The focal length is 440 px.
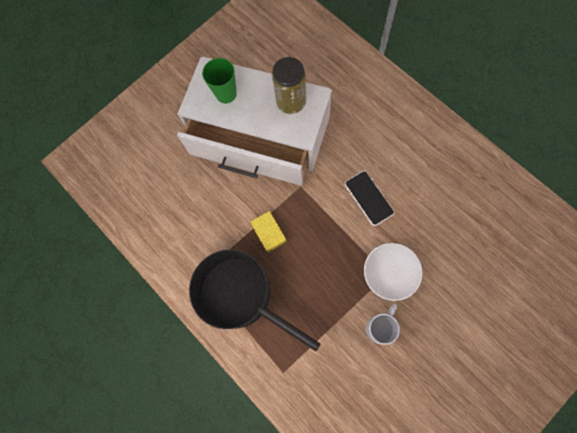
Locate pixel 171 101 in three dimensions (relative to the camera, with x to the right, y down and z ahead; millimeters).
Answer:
(-366, -361, 1389)

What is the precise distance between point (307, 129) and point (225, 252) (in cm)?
38.8

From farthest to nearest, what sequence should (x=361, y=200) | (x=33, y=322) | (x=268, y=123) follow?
(x=33, y=322), (x=361, y=200), (x=268, y=123)

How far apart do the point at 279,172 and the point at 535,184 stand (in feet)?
2.383

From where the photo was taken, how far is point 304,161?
1199 mm

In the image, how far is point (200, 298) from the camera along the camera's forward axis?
120.6cm

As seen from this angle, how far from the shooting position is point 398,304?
3.919 ft

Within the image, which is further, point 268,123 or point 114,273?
point 114,273

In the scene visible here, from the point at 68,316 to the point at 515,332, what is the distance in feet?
5.651

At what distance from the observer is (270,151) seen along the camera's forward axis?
1314 mm

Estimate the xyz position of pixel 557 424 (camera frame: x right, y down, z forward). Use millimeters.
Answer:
(1035, 799, 1702)

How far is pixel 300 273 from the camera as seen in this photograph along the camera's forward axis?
1.229 meters

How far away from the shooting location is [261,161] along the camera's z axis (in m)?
1.185

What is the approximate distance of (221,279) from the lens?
1.233m

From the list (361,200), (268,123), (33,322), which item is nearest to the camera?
(268,123)

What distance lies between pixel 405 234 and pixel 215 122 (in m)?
0.606

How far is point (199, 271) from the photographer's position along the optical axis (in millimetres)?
1164

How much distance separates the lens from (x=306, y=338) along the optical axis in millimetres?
1050

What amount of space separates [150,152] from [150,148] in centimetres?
1.2

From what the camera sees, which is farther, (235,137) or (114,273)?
(114,273)

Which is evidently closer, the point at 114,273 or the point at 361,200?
the point at 361,200

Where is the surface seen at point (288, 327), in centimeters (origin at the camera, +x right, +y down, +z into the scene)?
(0.1, 26.9, 106.7)

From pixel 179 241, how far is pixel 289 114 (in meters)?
0.476
